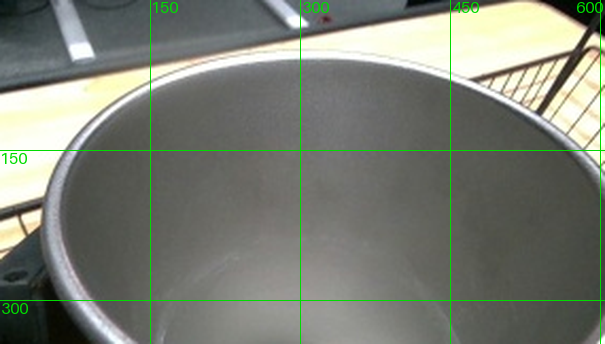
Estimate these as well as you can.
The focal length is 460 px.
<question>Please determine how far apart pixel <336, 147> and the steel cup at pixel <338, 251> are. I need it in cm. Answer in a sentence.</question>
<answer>Pixel <336, 147> and the steel cup at pixel <338, 251> sit about 3.1 cm from each other.</answer>
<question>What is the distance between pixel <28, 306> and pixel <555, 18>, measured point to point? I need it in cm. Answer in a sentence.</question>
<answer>Pixel <555, 18> lies at a distance from pixel <28, 306> of about 54.7 cm.</answer>
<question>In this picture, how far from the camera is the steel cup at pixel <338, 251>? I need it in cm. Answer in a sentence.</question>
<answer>The steel cup at pixel <338, 251> is at a depth of 13.0 cm.</answer>
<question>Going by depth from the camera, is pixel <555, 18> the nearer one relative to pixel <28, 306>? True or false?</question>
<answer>false</answer>
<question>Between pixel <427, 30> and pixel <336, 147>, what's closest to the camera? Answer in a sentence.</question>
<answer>Depth-wise, of pixel <427, 30> and pixel <336, 147>, the nearer is pixel <336, 147>.</answer>
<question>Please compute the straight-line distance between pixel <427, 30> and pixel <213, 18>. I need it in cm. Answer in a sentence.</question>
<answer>The Euclidean distance from pixel <427, 30> to pixel <213, 18> measures 133.7 cm.</answer>
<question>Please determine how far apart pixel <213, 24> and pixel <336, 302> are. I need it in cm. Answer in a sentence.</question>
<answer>The distance from pixel <213, 24> to pixel <336, 302> is 158.8 cm.</answer>
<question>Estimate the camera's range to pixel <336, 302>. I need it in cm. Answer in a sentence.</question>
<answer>Pixel <336, 302> appears at a camera distance of 13.4 cm.</answer>
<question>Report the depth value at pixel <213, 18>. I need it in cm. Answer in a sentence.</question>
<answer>Seen from the camera, pixel <213, 18> lies at a depth of 162.0 cm.</answer>
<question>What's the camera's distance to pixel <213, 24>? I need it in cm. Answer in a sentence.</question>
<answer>Pixel <213, 24> sits 159.0 cm from the camera.</answer>
